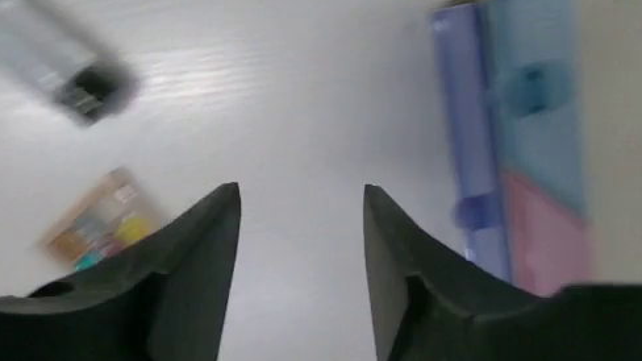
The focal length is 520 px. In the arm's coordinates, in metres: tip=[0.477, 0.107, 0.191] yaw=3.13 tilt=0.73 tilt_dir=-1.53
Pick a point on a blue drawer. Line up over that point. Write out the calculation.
Blue drawer: pixel (458, 32)
Going straight down, the gripper lands at: (323, 123)
Gap right in the picture: about 0.078 m
Gap up in the picture: about 0.054 m
Picture right, in the arm's axes = (cos(yaw), sin(yaw)) = (cos(3.13), sin(3.13)) = (-1.000, 0.012)
Picture up, in the arm's axes = (-sin(yaw), cos(yaw)) = (-0.012, -1.000)
Move = gap right * picture right + gap up * picture up = 0.078 * (-1.000, 0.012) + 0.054 * (-0.012, -1.000) = (-0.079, -0.053) m
Goal = tip + move = (0.477, 0.107) + (-0.079, -0.053) = (0.398, 0.054) m
Distance to move = sqrt((-0.079)^2 + (-0.053)^2) = 0.095 m
Already lined up (within 0.02 m)? 0.095 >= 0.02, so no
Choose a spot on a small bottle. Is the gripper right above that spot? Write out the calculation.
Small bottle: pixel (11, 23)
Going straight down, the gripper lands at: (323, 123)
Gap right in the picture: about -0.182 m
Gap up in the picture: about 0.058 m
Picture right, in the arm's axes = (cos(yaw), sin(yaw)) = (cos(3.13), sin(3.13)) = (-1.000, 0.012)
Picture up, in the arm's axes = (-sin(yaw), cos(yaw)) = (-0.012, -1.000)
Move = gap right * picture right + gap up * picture up = -0.182 * (-1.000, 0.012) + 0.058 * (-0.012, -1.000) = (0.181, -0.060) m
Goal = tip + move = (0.477, 0.107) + (0.181, -0.060) = (0.658, 0.047) m
Distance to move = sqrt(0.181^2 + (-0.060)^2) = 0.191 m
Lined up (within 0.02 m)? 0.191 >= 0.02, so no
